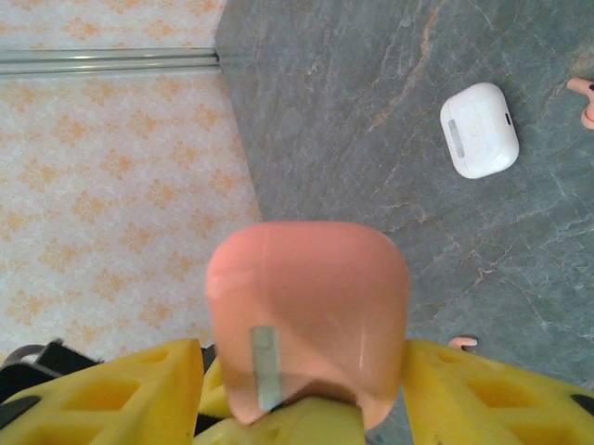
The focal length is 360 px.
[request] Ignore everything else; how wide is the white case located at (475, 116)? A rough figure will do.
[reply] 41 millimeters
[request] How far into the scene is the pink earbud located at (580, 85), counting from the camera? A rough figure will do.
[reply] 190 millimeters
[request] Compute the real length of the white case located at (475, 116). A rough figure will do.
[reply] 57 millimeters
[request] Depth reading at the white case located at (475, 116)? A rough figure will do.
[reply] 234 millimeters
[request] How far is the white case located at (475, 116) located from the pink earbud located at (580, 85)? A rough figure will do.
[reply] 56 millimeters
